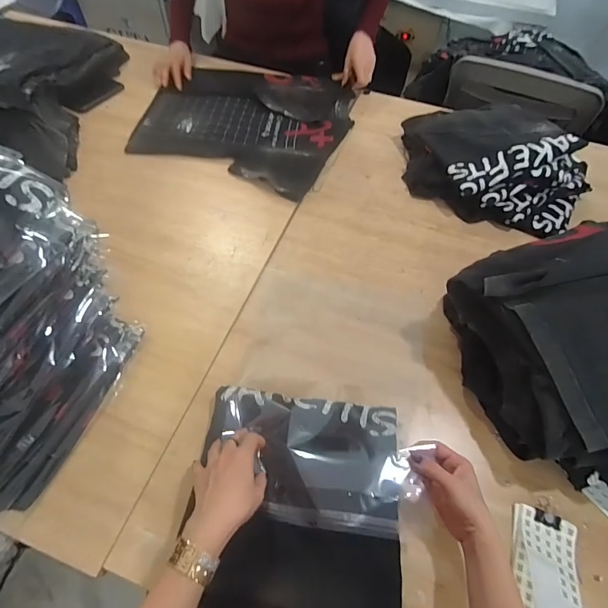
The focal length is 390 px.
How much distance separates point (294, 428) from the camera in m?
0.545

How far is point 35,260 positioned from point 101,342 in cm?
19.3

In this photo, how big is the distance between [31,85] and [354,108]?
30.07 inches

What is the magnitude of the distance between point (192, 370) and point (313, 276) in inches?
10.95

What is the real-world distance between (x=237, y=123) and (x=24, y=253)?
685 mm

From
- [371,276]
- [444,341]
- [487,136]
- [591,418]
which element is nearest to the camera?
[591,418]

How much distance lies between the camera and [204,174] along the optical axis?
883 millimetres

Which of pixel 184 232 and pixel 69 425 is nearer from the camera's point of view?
pixel 69 425

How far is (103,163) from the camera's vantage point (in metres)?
0.897

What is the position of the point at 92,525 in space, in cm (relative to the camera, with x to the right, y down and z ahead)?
(-28.0, 29.4, 51.1)

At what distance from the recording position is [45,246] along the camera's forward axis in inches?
17.72

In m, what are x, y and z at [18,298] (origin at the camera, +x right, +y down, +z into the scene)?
(-0.335, -0.006, 0.452)

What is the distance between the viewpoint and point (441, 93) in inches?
44.04

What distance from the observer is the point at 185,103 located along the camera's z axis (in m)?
1.011

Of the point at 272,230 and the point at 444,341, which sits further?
the point at 272,230

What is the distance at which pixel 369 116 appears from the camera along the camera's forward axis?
3.261 ft

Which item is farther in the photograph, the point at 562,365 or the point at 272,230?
the point at 272,230

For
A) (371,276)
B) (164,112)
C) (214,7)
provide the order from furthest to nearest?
(214,7) → (164,112) → (371,276)

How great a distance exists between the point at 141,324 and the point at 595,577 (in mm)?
734

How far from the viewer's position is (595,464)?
1.581 feet

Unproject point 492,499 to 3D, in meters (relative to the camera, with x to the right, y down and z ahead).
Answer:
(0.265, 0.275, 0.541)

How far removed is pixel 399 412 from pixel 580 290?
0.297 m

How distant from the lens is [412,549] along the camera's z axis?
1.647 feet
